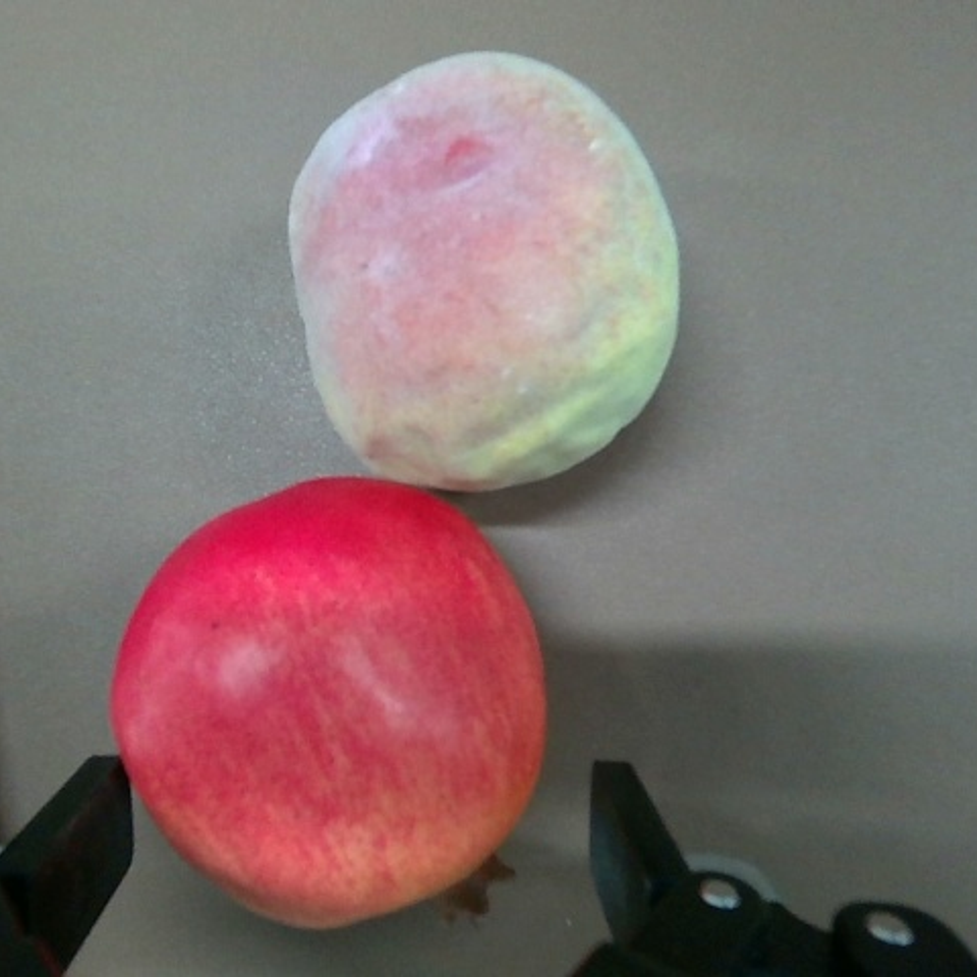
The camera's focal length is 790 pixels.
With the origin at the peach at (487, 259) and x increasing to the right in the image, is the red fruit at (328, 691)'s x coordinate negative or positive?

Negative

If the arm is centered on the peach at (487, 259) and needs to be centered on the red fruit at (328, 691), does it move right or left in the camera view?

Left

